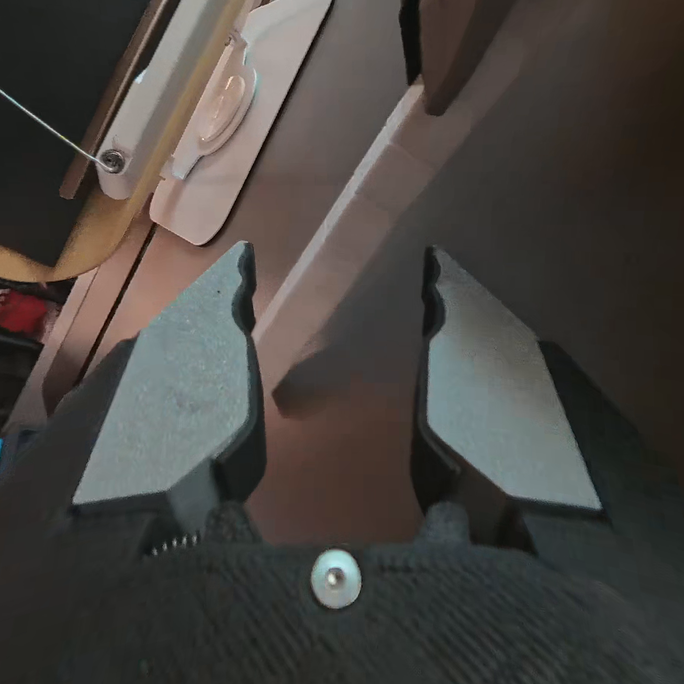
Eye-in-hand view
From the look of it, point x=556, y=64 is 5.9 inches from the camera.
Comparing point x=623, y=121 with point x=343, y=167, the object at greater depth is point x=343, y=167.
The distance between the camera and point x=183, y=301 comes out to 4.1 inches.
Of point x=175, y=515 and point x=336, y=194, the more distant from the viewpoint is point x=336, y=194.
Seen from the camera, point x=283, y=100 lies at a depth of 11.3 inches.
The direct distance between point x=283, y=100 and point x=175, y=515 works out to 11.9 inches.
